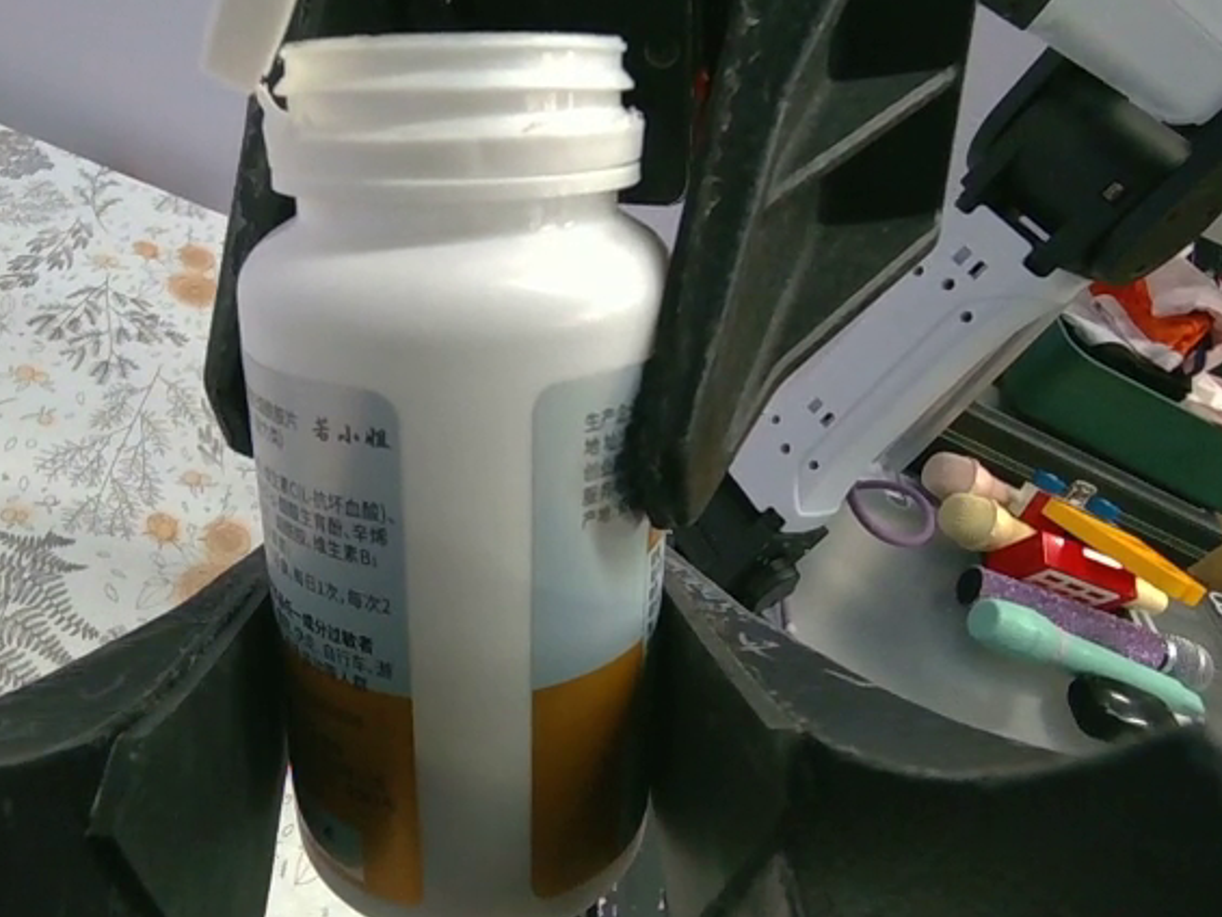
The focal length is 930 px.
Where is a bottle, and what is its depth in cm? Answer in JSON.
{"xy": [453, 282], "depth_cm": 8.4}
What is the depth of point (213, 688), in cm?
9.4
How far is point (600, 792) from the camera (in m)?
0.110
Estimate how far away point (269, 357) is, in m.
0.092
